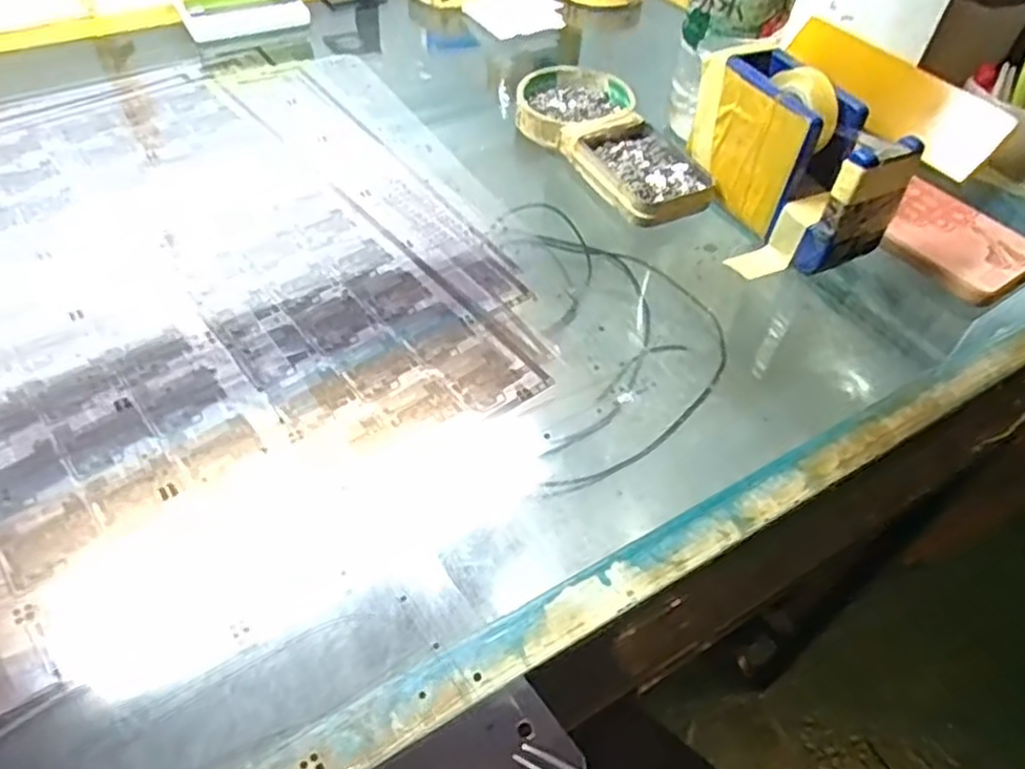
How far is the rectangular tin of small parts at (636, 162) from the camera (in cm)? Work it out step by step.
Edges: (581, 122), (691, 215)
True size ≈ 9.5 cm
Size in the image = sqrt((691 - 581)^2 + (215 - 122)^2) = 144 px
Focal length ≈ 710 px
Depth = focal length * true size / size in the image = 710 * 9.5 / 144 = 46.8 cm
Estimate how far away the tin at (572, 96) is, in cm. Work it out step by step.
Edges: (514, 108), (635, 108)
True size ≈ 8.7 cm
Size in the image = 635 - 514 = 121 px
Depth = focal length * true size / size in the image = 710 * 8.7 / 121 = 51.0 cm
